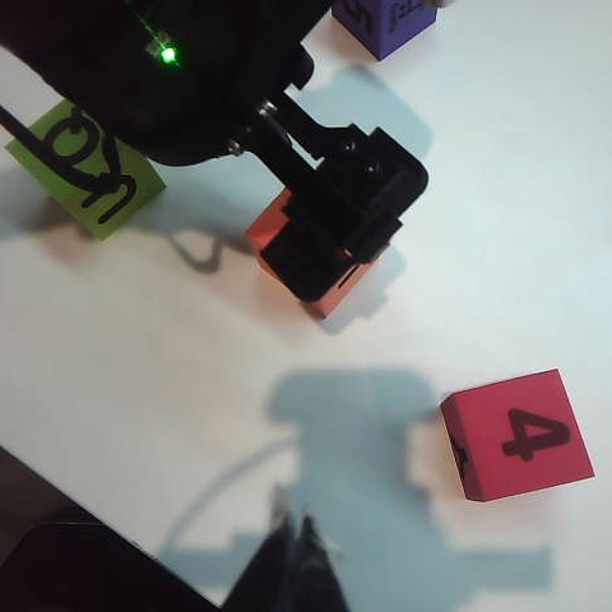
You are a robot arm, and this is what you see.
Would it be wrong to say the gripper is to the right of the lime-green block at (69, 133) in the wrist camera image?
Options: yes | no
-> no
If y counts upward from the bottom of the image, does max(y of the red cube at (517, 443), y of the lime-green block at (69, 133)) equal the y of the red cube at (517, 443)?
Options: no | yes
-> no
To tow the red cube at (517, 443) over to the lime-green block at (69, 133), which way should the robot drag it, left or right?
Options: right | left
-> left
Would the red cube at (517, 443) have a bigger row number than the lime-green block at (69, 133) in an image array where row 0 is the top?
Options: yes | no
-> yes
